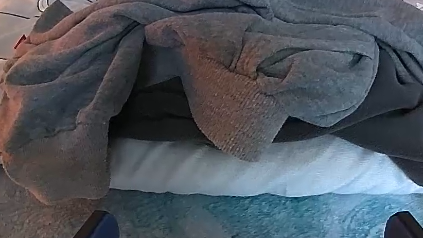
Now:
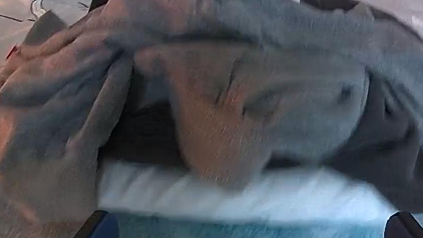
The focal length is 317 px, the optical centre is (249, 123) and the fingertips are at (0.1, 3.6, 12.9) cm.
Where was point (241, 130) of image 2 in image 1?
[254, 95]
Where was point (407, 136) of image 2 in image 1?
[420, 104]
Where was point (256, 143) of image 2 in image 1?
[270, 108]
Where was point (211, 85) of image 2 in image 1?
[222, 53]
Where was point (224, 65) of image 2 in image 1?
[235, 33]
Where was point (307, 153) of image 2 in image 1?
[323, 119]
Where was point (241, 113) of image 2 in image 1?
[253, 78]
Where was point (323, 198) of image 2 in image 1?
[339, 170]
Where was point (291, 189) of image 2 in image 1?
[306, 161]
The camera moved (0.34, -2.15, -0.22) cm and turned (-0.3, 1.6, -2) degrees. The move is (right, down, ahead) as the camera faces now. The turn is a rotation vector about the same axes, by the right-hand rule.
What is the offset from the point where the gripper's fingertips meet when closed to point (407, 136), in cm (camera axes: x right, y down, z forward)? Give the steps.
In image 1: (420, 104)
Lens distortion: significant, but it mostly cancels in the depth
With the camera's turn undone = (420, 104) rotated by (0.3, -1.6, 2) degrees = (409, 108)
Parallax in y = 108 − 136 = -28 px
Pixels from centre = 108 − 123 = -15 px
Depth = (focal length × move down − pixels from centre × move ahead) ÷ parallax = (317 × (-2.15) − (-15) × (-0.22)) ÷ (-28) = (-681.55 − 3.3) ÷ (-28) = -684.85 ÷ (-28) = 24.5 cm
Right of the camera ≈ 13.3 cm
Down from the camera ≈ 1.1 cm
From the fingertips = (right, down, depth) − fingertips = (13.3, 1.1, 24.5) − (0.1, 3.6, 12.9) = (13.2, -2.5, 11.6) cm
Between the fingers? no
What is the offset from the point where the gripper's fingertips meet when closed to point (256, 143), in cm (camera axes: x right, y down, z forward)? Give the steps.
In image 1: (270, 108)
Lens distortion: small
With the camera's turn undone = (270, 108) rotated by (0.3, -1.6, 2) degrees = (262, 107)
Parallax in y = 107 − 143 = -36 px
Pixels from centre = 107 − 123 = -16 px
Depth = (focal length × move down − pixels from centre × move ahead) ÷ parallax = (317 × (-2.15) − (-16) × (-0.22)) ÷ (-36) = (-681.55 − 3.52) ÷ (-36) = -685.07 ÷ (-36) = 19.0 cm
Right of the camera = (x − centre x) × depth ÷ focal length = (256 − 249) × 19.0 ÷ 317 = 0.4 cm
Down from the camera = (y − centre y) × depth ÷ focal length = (143 − 123) × 19.0 ÷ 317 = 1.2 cm
From the fingertips = (right, down, depth) − fingertips = (0.4, 1.2, 19.0) − (0.1, 3.6, 12.9) = (0.3, -2.4, 6.1) cm
Between the fingers? no
